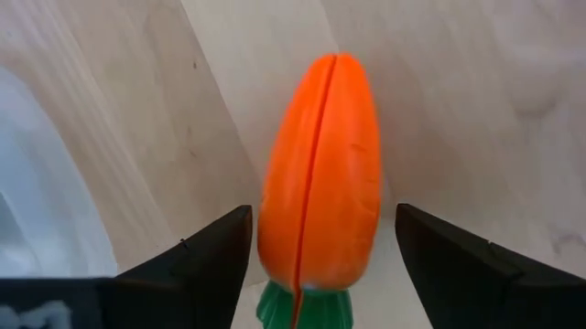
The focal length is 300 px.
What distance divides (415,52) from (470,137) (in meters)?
0.035

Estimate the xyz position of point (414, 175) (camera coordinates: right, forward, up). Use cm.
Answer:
(4.4, 10.9, -0.3)

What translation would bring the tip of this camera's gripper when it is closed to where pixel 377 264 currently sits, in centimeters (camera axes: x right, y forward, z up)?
(2.3, 1.0, -2.1)

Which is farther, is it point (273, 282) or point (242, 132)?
point (242, 132)

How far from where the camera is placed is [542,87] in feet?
0.317

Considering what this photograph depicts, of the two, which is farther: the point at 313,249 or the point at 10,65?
the point at 10,65

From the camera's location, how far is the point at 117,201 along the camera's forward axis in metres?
0.129

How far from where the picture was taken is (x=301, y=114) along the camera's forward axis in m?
0.080

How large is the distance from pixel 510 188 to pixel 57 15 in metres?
0.183

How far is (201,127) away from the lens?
116 millimetres

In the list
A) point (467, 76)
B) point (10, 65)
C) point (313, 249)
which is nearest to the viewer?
point (313, 249)

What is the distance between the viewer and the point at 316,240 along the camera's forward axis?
0.078 metres

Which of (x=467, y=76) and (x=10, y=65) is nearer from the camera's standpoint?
(x=467, y=76)

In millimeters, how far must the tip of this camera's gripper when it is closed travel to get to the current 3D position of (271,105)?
45

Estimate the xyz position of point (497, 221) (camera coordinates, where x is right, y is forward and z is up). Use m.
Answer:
(0.075, 0.108, -0.021)

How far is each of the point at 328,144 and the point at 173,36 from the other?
76mm

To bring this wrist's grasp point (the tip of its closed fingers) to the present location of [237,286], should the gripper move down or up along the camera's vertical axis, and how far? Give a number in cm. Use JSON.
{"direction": "down", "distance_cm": 1.7}

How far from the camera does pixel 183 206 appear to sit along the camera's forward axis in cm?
12.5

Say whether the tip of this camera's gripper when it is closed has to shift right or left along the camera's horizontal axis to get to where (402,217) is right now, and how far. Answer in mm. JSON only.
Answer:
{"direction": "right", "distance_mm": 25}

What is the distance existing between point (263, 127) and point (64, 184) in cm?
9.1

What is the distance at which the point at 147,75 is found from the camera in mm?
114

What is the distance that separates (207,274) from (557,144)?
118mm

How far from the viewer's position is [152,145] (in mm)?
121

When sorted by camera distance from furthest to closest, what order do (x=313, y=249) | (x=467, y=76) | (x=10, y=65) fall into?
1. (x=10, y=65)
2. (x=467, y=76)
3. (x=313, y=249)

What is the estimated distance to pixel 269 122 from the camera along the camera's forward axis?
11.2cm

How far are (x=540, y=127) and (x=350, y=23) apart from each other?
74mm

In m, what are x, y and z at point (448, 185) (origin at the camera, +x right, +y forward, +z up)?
(0.056, 0.108, -0.007)
